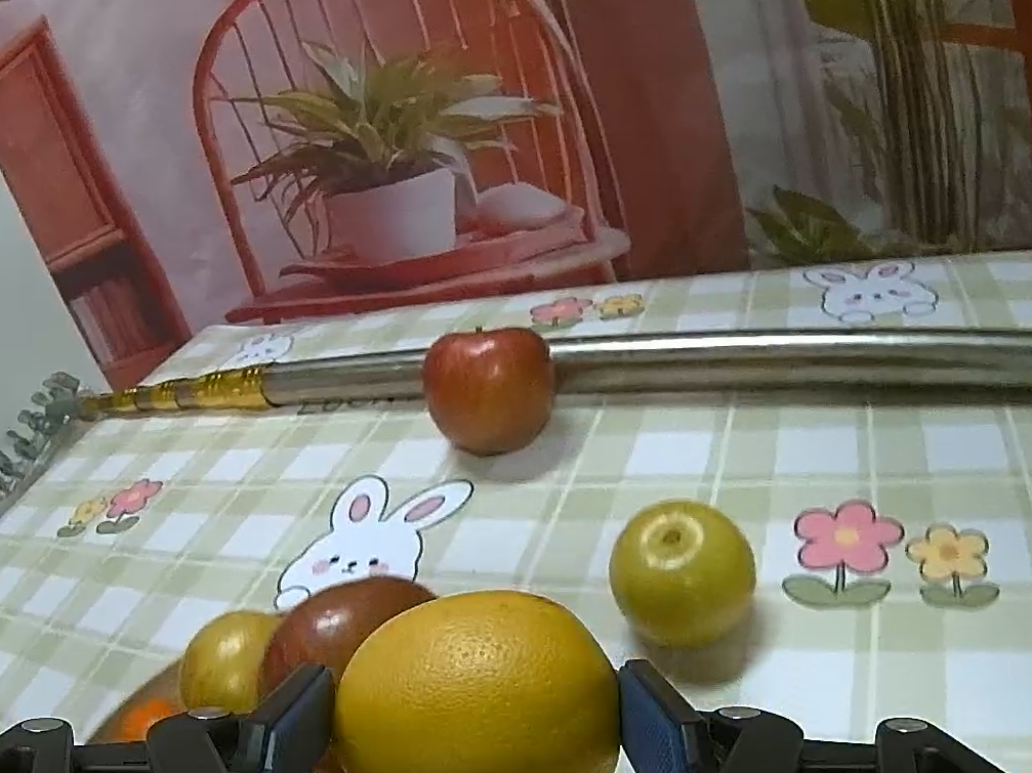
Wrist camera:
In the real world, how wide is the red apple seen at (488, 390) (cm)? 6.0
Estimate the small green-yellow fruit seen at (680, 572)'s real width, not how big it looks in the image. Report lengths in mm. 46
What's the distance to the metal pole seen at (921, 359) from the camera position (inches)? 11.5
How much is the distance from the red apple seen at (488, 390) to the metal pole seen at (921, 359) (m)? 0.196
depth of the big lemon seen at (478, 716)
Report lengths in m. 0.122
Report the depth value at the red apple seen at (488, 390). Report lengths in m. 0.337
